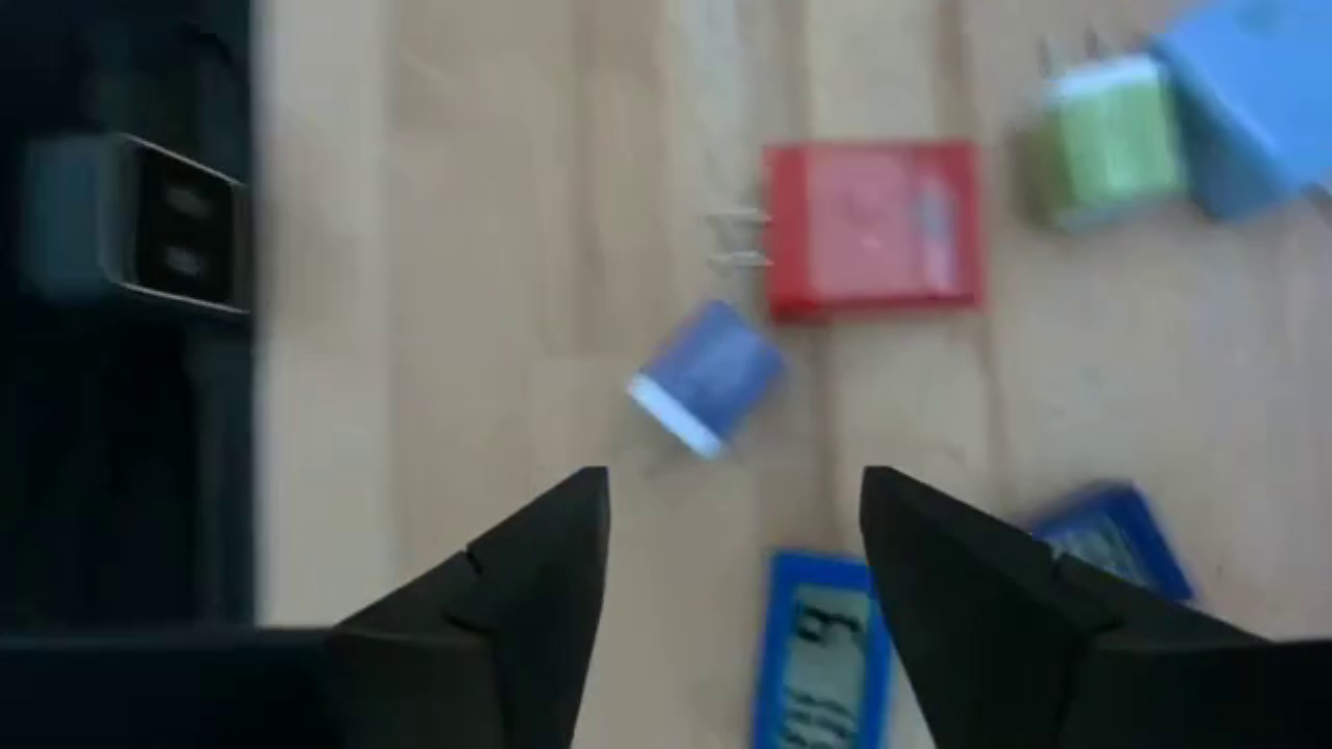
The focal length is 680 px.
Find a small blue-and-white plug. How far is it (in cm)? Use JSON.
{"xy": [706, 375], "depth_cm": 17.3}
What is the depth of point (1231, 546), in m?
0.183
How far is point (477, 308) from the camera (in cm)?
21.1
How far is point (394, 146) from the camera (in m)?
0.219
